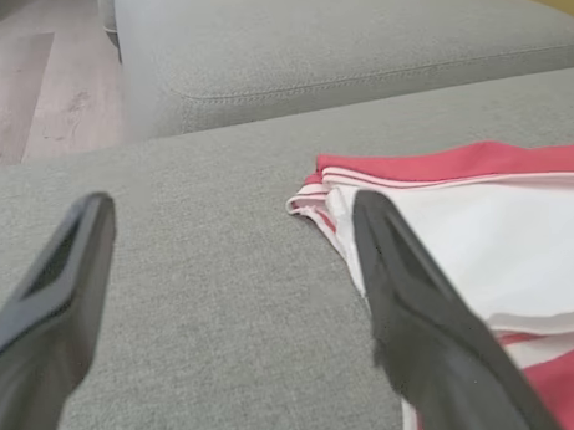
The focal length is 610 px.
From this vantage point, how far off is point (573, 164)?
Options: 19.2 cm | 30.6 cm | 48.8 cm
30.6 cm
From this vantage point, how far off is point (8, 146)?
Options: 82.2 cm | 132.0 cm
132.0 cm
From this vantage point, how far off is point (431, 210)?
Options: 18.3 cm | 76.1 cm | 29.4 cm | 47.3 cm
29.4 cm
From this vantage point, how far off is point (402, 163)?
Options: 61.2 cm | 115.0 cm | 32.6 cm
32.6 cm
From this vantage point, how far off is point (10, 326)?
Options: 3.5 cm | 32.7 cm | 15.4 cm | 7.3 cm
7.3 cm
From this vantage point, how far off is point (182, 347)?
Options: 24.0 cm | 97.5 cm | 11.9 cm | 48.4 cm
24.0 cm
